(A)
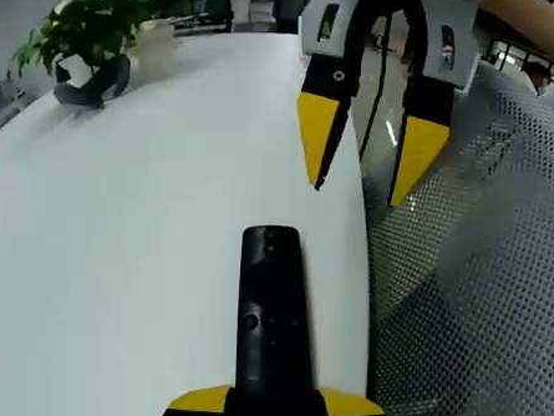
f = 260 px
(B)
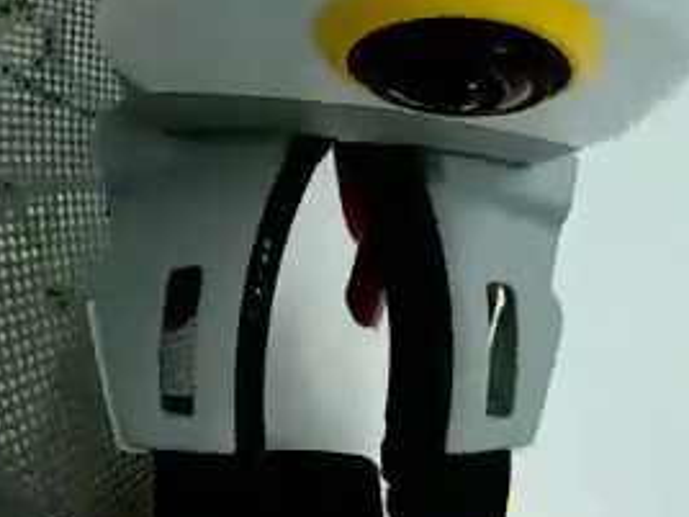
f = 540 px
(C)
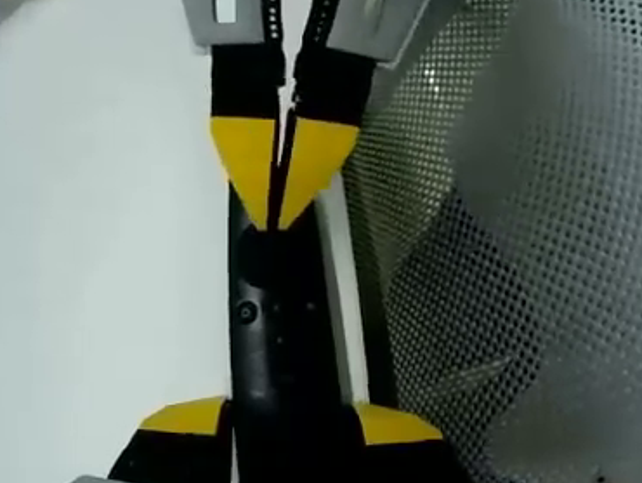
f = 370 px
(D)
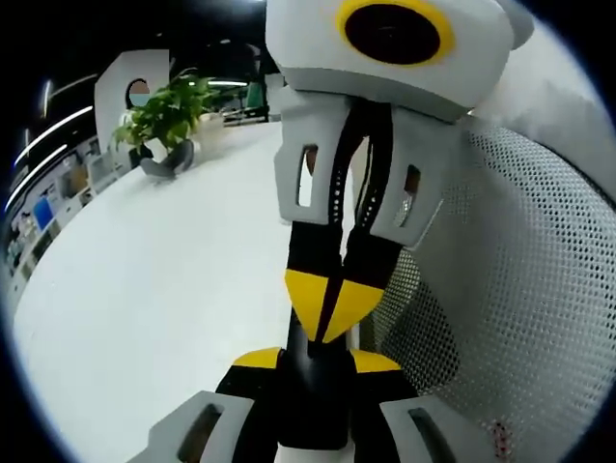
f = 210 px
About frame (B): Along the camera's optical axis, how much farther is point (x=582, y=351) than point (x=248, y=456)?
110 millimeters
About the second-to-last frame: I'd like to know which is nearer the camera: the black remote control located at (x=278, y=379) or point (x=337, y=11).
Point (x=337, y=11)
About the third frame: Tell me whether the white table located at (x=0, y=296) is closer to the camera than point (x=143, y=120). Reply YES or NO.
YES
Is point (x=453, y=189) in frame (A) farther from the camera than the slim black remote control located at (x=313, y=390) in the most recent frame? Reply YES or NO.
YES
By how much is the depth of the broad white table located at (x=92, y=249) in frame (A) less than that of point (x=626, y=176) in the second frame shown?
167 millimeters
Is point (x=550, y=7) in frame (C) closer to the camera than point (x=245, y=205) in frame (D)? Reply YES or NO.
YES
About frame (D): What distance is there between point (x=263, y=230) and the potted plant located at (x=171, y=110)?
498 millimeters
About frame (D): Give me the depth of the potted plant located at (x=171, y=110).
397 millimeters
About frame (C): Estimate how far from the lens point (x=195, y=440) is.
80 millimeters
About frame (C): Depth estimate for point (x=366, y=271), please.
184 millimeters
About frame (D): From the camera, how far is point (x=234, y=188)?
348 millimeters
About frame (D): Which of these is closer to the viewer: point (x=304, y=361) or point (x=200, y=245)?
Point (x=304, y=361)
